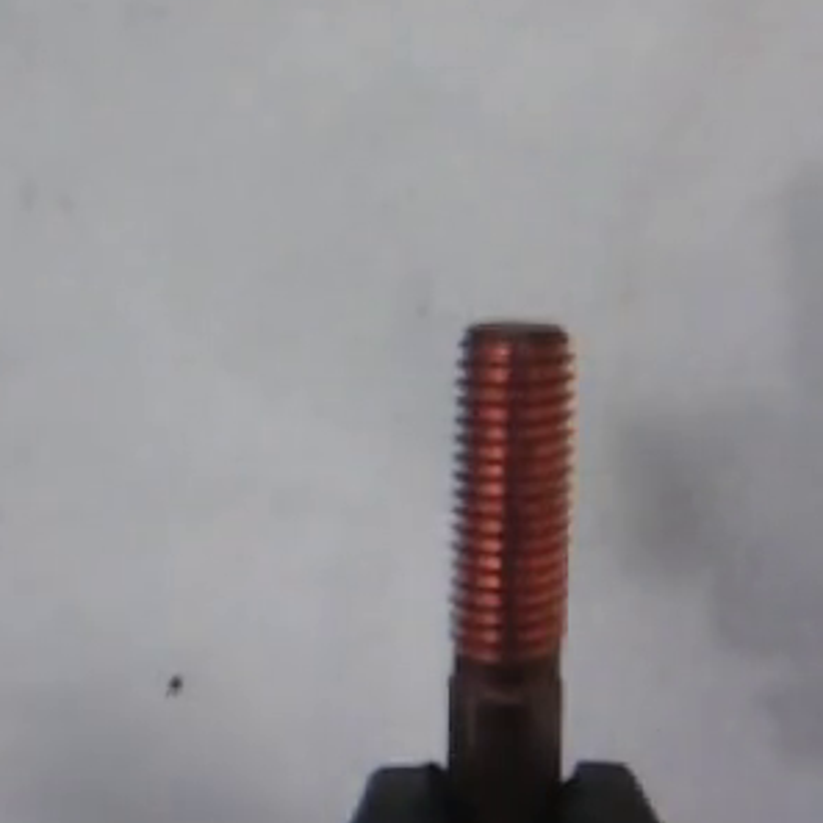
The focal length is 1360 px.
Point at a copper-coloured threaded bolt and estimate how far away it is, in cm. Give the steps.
Location: (514, 514)
Edge pixels: (506, 662), (522, 322)
Apparent size = sqrt((522 - 506)^2 + (662 - 322)^2) = 340 px
True size ≈ 2.6 cm
Depth = focal length * true size / apparent size = 1360 * 2.6 / 340 = 10.4 cm
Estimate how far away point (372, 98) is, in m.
0.16
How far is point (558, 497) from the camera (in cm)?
10.4
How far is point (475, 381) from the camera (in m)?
0.10
